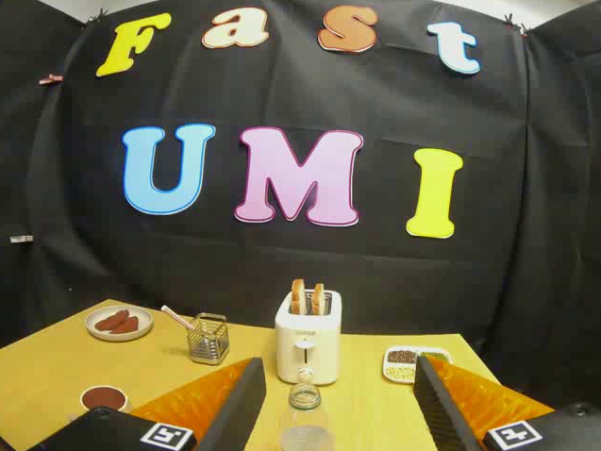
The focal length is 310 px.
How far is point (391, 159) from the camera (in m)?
0.830
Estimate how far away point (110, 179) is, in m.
0.775
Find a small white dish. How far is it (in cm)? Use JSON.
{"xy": [107, 311], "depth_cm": 68.7}
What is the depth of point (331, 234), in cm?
83.5
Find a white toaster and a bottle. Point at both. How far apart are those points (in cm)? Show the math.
White toaster: pixel (308, 333), depth ≈ 50.0 cm
Bottle: pixel (308, 443), depth ≈ 23.4 cm
Gap across the image ≈ 4.8 cm
Depth gap = 50.0 − 23.4 = 26.6 cm
Distance = √(gap across the image² + depth gap²) = √(4.8² + 26.6²) = 27.0 cm
